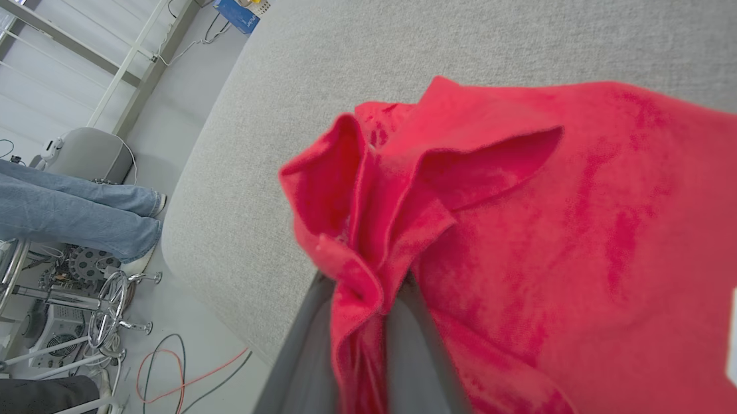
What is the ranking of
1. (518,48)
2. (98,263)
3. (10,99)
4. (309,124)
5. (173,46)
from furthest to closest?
1. (173,46)
2. (10,99)
3. (98,263)
4. (309,124)
5. (518,48)

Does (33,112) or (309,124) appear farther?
(33,112)

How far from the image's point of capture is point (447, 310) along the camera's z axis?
0.378ft

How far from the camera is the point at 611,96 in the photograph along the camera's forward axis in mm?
118

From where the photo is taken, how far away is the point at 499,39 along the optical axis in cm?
18.6

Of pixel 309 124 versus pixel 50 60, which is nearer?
pixel 309 124

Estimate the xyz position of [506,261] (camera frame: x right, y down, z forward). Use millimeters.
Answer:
(47, 19, 115)

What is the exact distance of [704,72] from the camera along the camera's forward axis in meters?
0.122

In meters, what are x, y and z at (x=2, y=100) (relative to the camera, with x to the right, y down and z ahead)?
(-1.996, -0.582, 1.582)

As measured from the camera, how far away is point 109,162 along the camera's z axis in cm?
161.8

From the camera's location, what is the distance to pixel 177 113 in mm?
1660

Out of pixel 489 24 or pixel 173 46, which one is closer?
pixel 489 24

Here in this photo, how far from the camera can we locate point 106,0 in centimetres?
185.3

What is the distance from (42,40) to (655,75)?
265.2 cm

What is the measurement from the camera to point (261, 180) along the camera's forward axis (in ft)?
0.997

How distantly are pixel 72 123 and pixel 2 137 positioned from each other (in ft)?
1.126

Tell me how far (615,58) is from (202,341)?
0.980m

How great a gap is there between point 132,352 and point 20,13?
1.960 metres

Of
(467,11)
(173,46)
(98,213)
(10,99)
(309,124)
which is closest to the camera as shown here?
(467,11)

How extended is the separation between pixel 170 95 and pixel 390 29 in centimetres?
208.5

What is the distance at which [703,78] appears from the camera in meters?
0.121

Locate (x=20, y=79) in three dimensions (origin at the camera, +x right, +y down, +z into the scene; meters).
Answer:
(-1.936, -0.707, 1.621)

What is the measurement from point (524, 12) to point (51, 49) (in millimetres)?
2578
